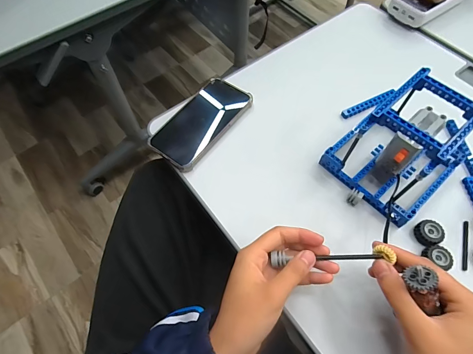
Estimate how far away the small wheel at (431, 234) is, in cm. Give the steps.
Endpoints: (413, 233), (445, 233)
Real size ≈ 3.8 cm
Size in the image = 445 - 413 = 32 px
Focal length ≈ 300 px
Distance from the camera = focal length × real size / size in the image = 300 × 3.8 / 32 = 35.6 cm
